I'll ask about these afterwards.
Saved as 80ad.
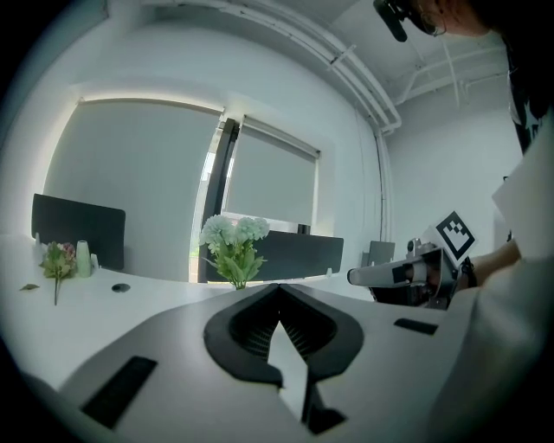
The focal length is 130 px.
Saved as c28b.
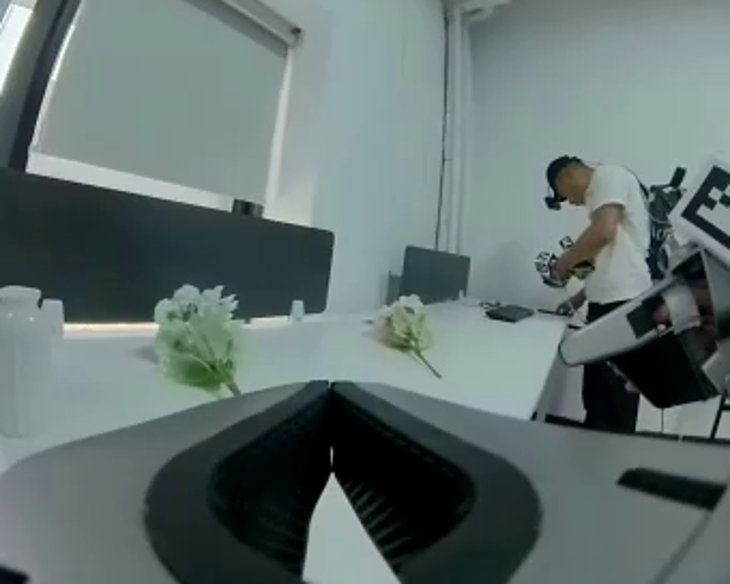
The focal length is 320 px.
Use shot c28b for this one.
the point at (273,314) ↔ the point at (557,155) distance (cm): 183.2
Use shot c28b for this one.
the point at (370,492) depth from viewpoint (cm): 9.6
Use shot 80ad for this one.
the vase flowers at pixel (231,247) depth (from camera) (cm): 24.8
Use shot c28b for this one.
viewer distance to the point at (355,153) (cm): 107.8
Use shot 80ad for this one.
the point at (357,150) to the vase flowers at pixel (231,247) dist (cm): 153.6
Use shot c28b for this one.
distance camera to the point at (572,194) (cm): 131.9
